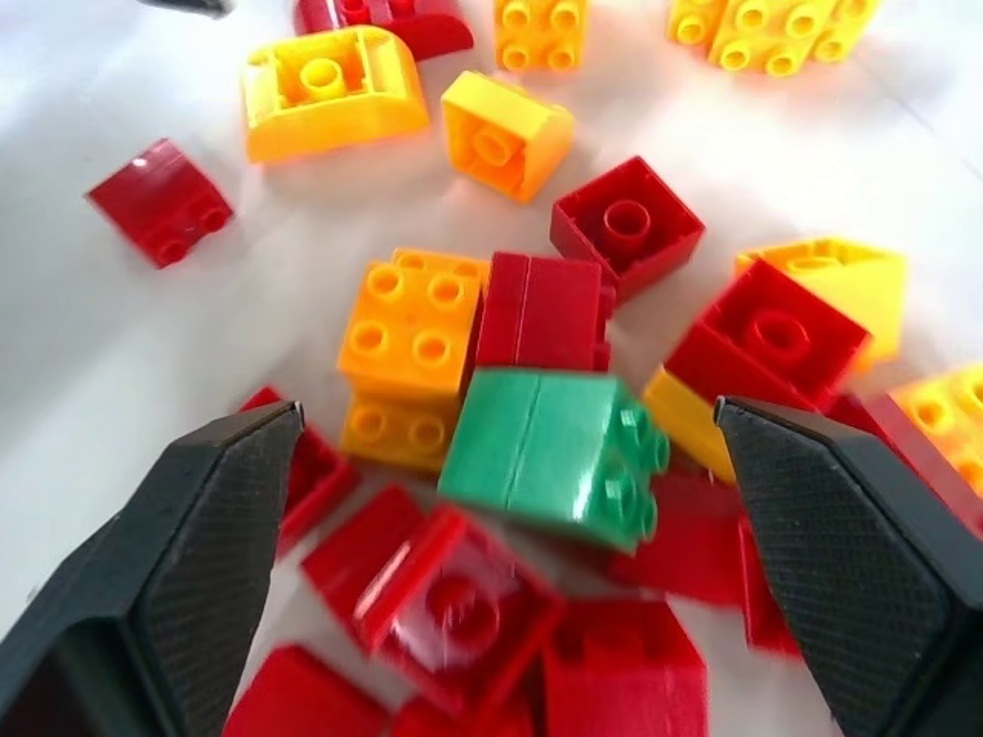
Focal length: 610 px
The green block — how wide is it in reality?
4.1 centimetres, roughly.
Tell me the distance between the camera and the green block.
Looks like 11.6 centimetres.
